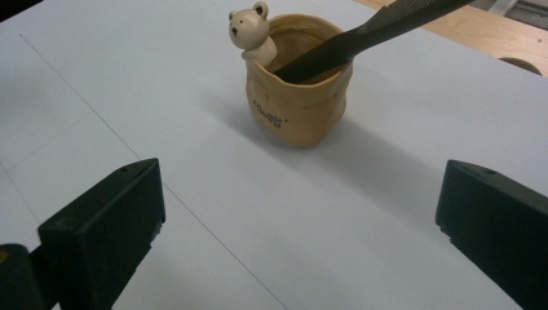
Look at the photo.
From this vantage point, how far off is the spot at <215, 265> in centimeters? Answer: 20.2cm
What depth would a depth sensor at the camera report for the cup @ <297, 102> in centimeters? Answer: 18.8cm
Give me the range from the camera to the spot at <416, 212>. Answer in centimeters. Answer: 20.8cm
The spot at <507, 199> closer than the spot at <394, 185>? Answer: yep
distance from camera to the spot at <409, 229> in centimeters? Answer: 20.2cm
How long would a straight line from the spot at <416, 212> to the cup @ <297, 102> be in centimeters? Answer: 12.1cm
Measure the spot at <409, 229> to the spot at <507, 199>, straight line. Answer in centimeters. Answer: 14.5cm
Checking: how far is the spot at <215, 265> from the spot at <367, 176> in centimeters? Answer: 13.5cm
